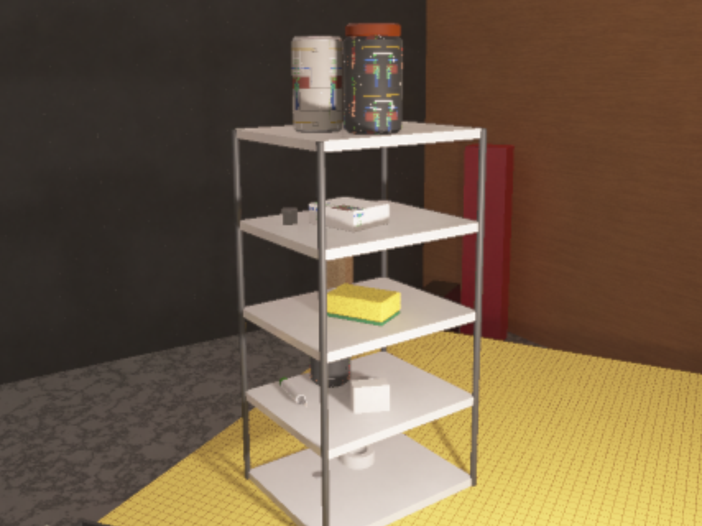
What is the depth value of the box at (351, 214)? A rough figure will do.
Along the camera's viewing axis, the box at (351, 214) is 96 centimetres out.
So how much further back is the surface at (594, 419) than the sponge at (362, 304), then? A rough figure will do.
With the sponge at (362, 304) set to zero depth, the surface at (594, 419) sits at 32 centimetres.
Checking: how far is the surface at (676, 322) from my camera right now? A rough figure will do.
The surface at (676, 322) appears at a camera distance of 273 centimetres.
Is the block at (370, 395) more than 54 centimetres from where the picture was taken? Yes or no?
Yes.
